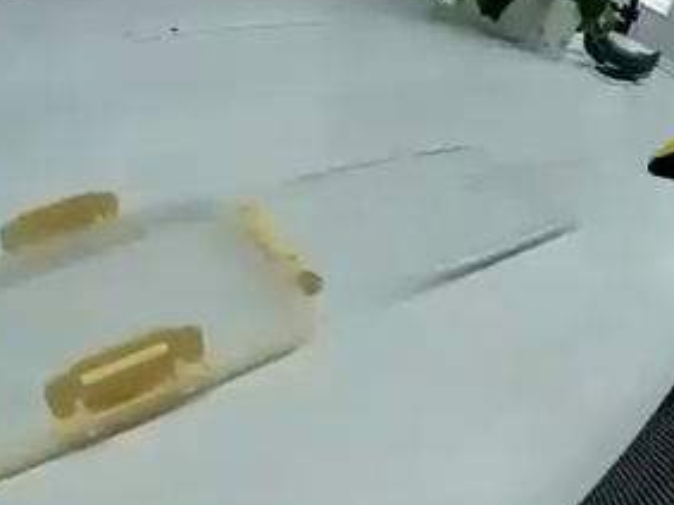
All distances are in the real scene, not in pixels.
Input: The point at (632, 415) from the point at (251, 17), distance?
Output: 62.2 centimetres
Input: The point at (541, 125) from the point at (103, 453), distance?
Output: 48.0 centimetres
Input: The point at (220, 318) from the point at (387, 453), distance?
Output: 9.1 centimetres
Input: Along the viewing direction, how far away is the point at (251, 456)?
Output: 16.7 centimetres
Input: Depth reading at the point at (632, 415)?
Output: 20.5 centimetres
